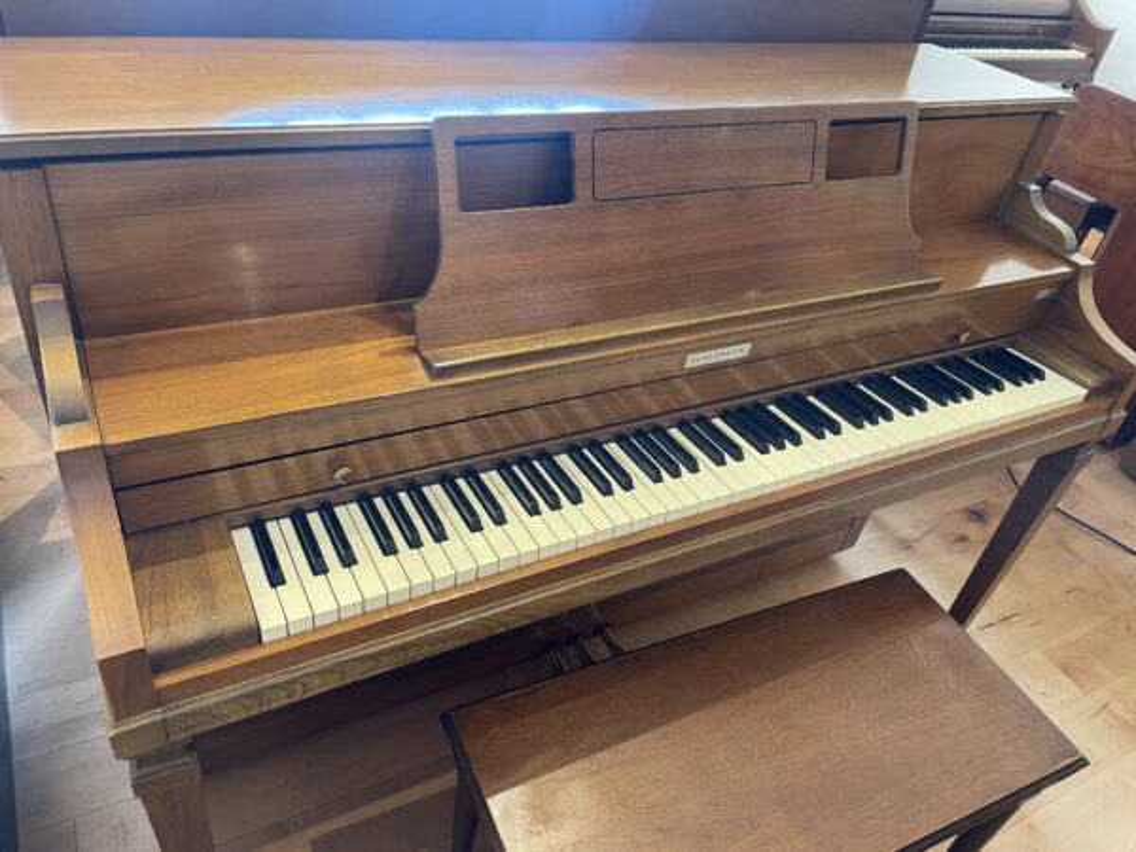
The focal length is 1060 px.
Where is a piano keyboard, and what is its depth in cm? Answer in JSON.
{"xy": [612, 483], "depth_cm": 118.1}
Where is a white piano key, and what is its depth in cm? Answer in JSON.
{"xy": [260, 587], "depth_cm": 100.0}
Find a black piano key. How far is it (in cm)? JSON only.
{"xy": [267, 553], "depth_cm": 102.3}
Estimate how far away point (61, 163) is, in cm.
95.1
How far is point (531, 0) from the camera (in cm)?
138.6
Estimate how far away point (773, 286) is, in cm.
127.4
